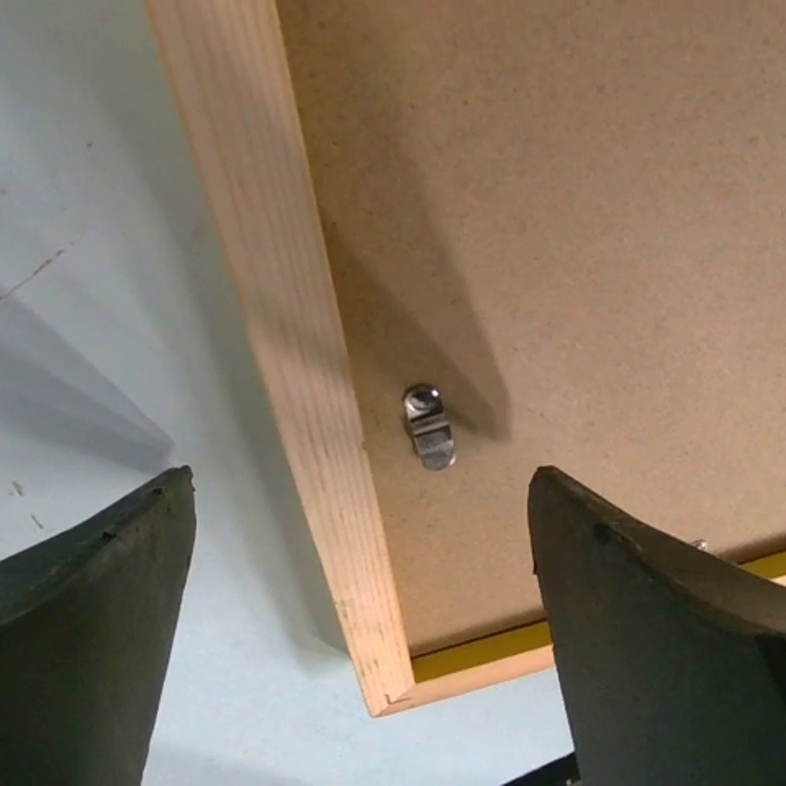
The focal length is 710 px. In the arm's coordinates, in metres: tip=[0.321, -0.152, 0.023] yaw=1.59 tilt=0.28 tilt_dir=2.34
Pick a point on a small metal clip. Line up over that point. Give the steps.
Small metal clip: at (429, 429)
Spot straight below the gripper: (359, 483)
Gap right in the picture: about 0.018 m
Gap up in the picture: about 0.004 m
Picture right, in the arm's axes = (cos(yaw), sin(yaw)) = (cos(1.59), sin(1.59)) = (-0.019, 1.000)
Picture up, in the arm's axes = (-sin(yaw), cos(yaw)) = (-1.000, -0.019)
Move = gap right * picture right + gap up * picture up = 0.018 * (-0.019, 1.000) + 0.004 * (-1.000, -0.019) = (-0.004, 0.018) m
Goal = tip + move = (0.321, -0.152) + (-0.004, 0.018) = (0.317, -0.134) m
Length of the move = sqrt((-0.004)^2 + 0.018^2) = 0.018 m
Already lined up (within 0.02 m)? 0.018 < 0.02, so yes
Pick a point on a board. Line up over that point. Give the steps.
Board: at (683, 246)
Spot straight below the gripper: (359, 483)
Gap right in the picture: about 0.069 m
Gap up in the picture: about 0.044 m
Picture right, in the arm's axes = (cos(yaw), sin(yaw)) = (cos(1.59), sin(1.59)) = (-0.019, 1.000)
Picture up, in the arm's axes = (-sin(yaw), cos(yaw)) = (-1.000, -0.019)
Move = gap right * picture right + gap up * picture up = 0.069 * (-0.019, 1.000) + 0.044 * (-1.000, -0.019) = (-0.045, 0.068) m
Goal = tip + move = (0.321, -0.152) + (-0.045, 0.068) = (0.276, -0.084) m
Length of the move = sqrt((-0.045)^2 + 0.068^2) = 0.082 m
Already lined up (within 0.02 m)? 0.082 >= 0.02, so no
